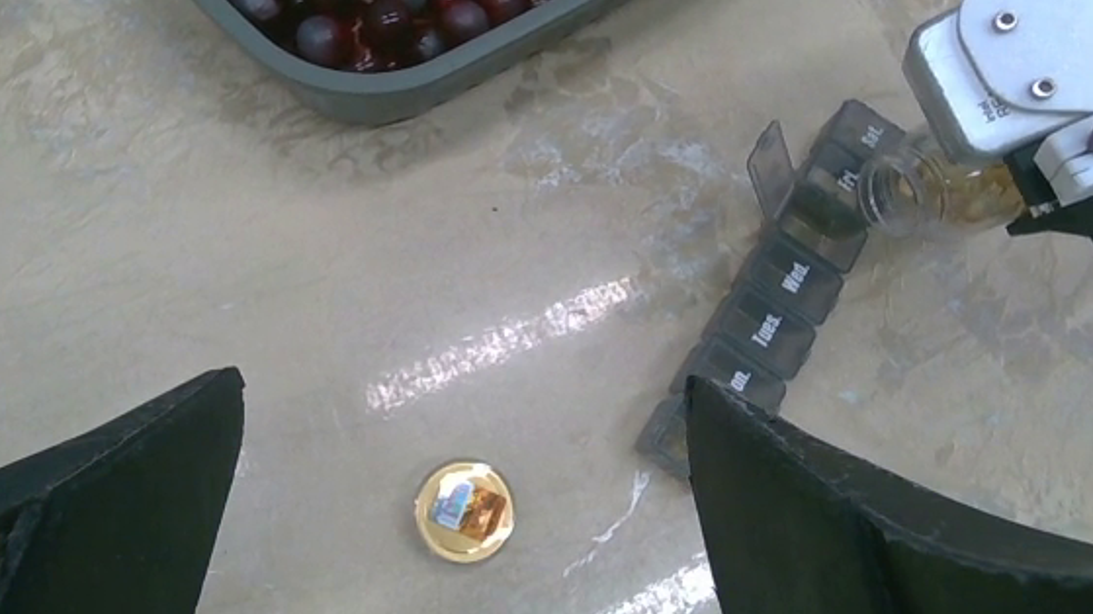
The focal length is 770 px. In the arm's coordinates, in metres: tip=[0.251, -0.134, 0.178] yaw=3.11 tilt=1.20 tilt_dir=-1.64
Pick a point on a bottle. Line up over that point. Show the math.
Bottle: at (921, 188)
Going straight down, the gripper lands at: (431, 468)
Error right in the picture ≈ 0.182 m
Error up in the picture ≈ 0.100 m
Picture right, in the arm's axes = (cos(yaw), sin(yaw)) = (cos(3.11), sin(3.11)) = (-1.000, 0.032)
Picture up, in the arm's axes = (-sin(yaw), cos(yaw)) = (-0.032, -1.000)
Move = error right * picture right + error up * picture up = 0.182 * (-1.000, 0.032) + 0.100 * (-0.032, -1.000) = (-0.185, -0.094) m
New position = tip + move = (0.251, -0.134) + (-0.185, -0.094) = (0.066, -0.228) m
Distance to move = sqrt((-0.185)^2 + (-0.094)^2) = 0.208 m
Lined up already (within 0.02 m)? 0.208 >= 0.02, so no
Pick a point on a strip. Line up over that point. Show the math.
Strip: at (785, 302)
Going straight down, the gripper lands at: (431, 468)
Error right in the picture ≈ 0.146 m
Error up in the picture ≈ 0.068 m
Picture right, in the arm's axes = (cos(yaw), sin(yaw)) = (cos(3.11), sin(3.11)) = (-1.000, 0.032)
Picture up, in the arm's axes = (-sin(yaw), cos(yaw)) = (-0.032, -1.000)
Move = error right * picture right + error up * picture up = 0.146 * (-1.000, 0.032) + 0.068 * (-0.032, -1.000) = (-0.148, -0.063) m
New position = tip + move = (0.251, -0.134) + (-0.148, -0.063) = (0.103, -0.197) m
Distance to move = sqrt((-0.148)^2 + (-0.063)^2) = 0.161 m
Lined up already (within 0.02 m)? 0.161 >= 0.02, so no
